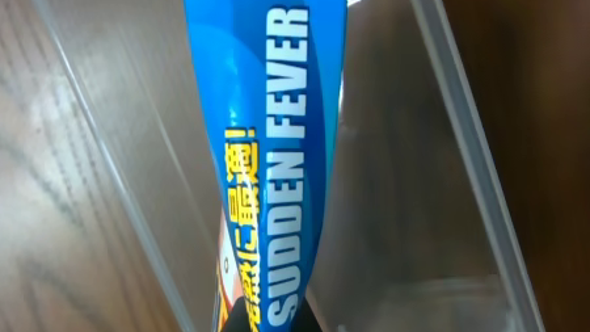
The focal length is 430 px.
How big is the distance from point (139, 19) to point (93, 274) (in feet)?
0.533

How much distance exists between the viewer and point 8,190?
258mm

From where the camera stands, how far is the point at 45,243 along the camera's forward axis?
0.264 m

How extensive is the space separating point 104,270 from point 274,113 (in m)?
0.247

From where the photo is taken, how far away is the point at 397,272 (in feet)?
0.866

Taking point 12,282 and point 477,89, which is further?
point 12,282

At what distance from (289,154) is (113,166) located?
219 mm

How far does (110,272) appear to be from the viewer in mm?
266

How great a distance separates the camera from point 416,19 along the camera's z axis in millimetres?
238

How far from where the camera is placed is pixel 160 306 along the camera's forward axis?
270 mm

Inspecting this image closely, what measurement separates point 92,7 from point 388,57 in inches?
6.73

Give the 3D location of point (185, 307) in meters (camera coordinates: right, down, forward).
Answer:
(-0.071, 0.092, 0.270)

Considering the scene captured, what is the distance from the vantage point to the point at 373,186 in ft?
0.836

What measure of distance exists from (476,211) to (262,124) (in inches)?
8.86

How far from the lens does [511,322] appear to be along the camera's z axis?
0.882 feet

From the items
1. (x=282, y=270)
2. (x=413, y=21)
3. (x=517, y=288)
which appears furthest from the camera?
(x=517, y=288)

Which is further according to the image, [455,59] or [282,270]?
[455,59]

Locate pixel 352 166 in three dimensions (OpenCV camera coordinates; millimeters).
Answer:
(33, 0, 253)

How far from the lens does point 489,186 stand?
0.254 metres

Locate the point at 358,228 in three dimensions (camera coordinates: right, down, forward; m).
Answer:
(0.038, 0.038, 0.259)

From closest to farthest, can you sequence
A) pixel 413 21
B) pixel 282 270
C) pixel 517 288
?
1. pixel 282 270
2. pixel 413 21
3. pixel 517 288

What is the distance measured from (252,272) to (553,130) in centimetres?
24.0
